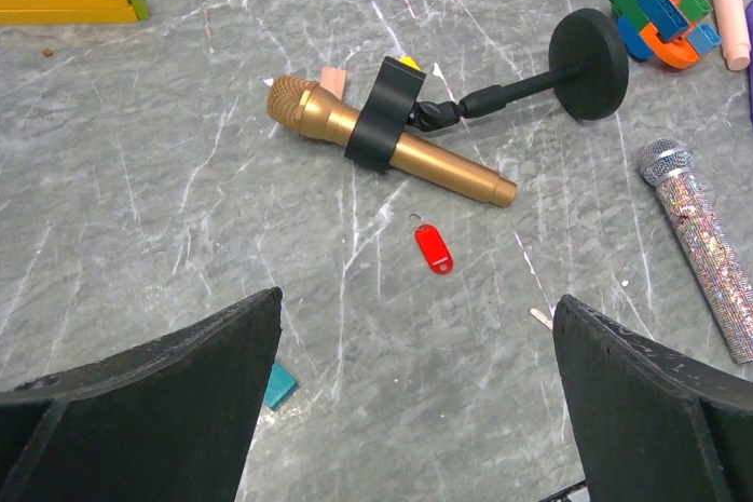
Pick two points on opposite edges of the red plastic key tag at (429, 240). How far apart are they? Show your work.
Physical size: about 6.0 cm
Edge pixels: (417, 216), (446, 273)
Apparent size = sqrt((446 - 417)^2 + (273 - 216)^2) = 64 px
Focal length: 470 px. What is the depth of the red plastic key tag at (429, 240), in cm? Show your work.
Depth = focal length * physical size / apparent size = 470 * 6.0 / 64 = 44.1 cm
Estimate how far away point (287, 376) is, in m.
0.337
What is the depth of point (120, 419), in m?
0.074
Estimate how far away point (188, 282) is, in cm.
36.3
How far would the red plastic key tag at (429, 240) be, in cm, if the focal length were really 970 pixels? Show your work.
Depth = focal length * physical size / apparent size = 970 * 6.0 / 64 = 90.9 cm
